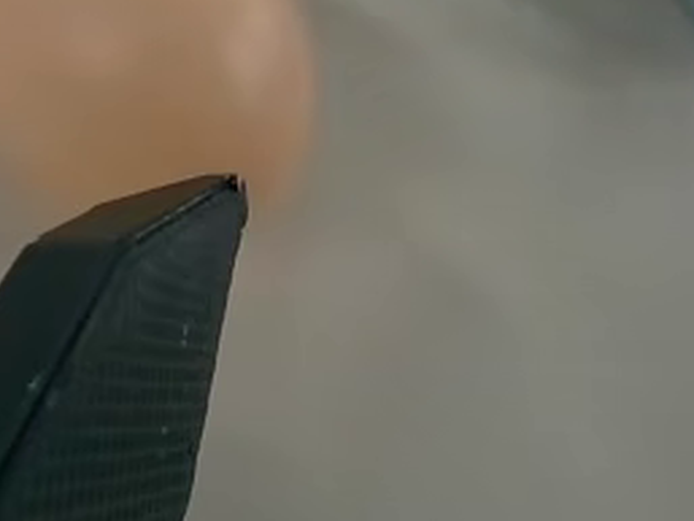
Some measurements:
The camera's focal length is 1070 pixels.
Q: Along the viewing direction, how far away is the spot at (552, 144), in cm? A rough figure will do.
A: It's roughly 16 cm from the lens.
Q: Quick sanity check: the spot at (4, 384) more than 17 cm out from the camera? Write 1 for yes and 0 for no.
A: 0
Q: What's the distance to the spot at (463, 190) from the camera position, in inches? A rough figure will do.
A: Looks like 6 in.
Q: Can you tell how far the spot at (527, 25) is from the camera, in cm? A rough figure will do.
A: The spot at (527, 25) sits about 19 cm away.
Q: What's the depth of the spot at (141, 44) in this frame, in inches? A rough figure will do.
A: The spot at (141, 44) sits about 5 in away.
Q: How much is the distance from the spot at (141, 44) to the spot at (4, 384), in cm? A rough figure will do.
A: Roughly 6 cm.
